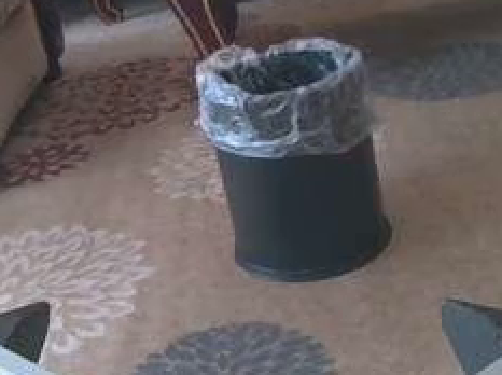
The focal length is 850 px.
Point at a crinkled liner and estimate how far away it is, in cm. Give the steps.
Pixel: (289, 100)
Edges: (202, 104), (365, 93)
Apparent size = √((365 - 202)² + (104 - 93)²) = 163 px
Actual size ≈ 21.2 cm
Distance = focal length · actual size / apparent size = 850 · 21.2 / 163 = 110.6 cm
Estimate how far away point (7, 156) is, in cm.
191.0
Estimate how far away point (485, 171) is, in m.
1.342
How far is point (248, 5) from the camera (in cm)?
279.9
